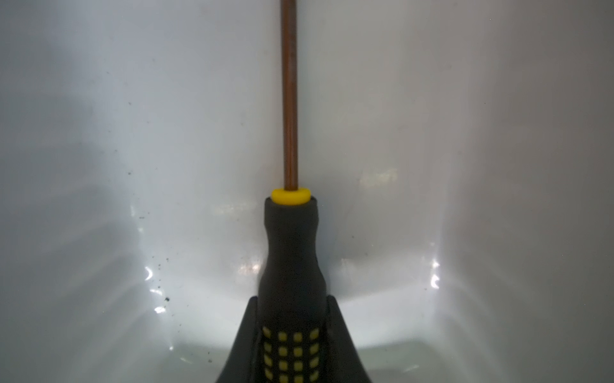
In this picture, how far from the camera is the bin floor at (133, 166)?
Answer:
0.084 m
What is the distance between the surface at (154, 93) and the bin floor at (133, 166), measured point to point?
Answer:
0.029 m
Say which is more distant from the camera: the surface at (138, 353) or the surface at (212, 69).
Answer:
the surface at (138, 353)
From the camera, how far is the surface at (355, 332)?
Answer:
0.111 m
what is distance of the surface at (484, 170) to the camera
Answer:
0.070 m
Is the surface at (154, 93) nearer than 0.046 m to the camera or not?
Answer:
no
Where along the depth axis is the surface at (116, 358), counting from the camera?
Answer:
0.092 m
Is the camera more than 0.12 m away from the surface at (144, 121)?
Answer:
no
